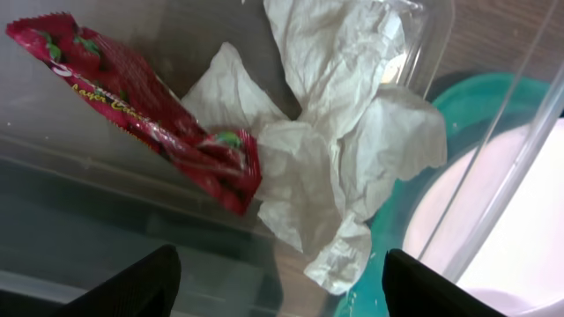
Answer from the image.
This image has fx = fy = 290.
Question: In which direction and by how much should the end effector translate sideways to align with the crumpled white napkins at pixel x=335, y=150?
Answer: It comes to 3.0 centimeters right.

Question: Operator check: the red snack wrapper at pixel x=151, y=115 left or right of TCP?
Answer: Left, I think.

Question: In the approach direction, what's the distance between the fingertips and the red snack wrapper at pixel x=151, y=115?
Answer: Around 7.7 centimeters forward.

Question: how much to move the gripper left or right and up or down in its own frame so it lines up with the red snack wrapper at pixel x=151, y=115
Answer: You'd move 7.0 centimeters left and 2.6 centimeters up.

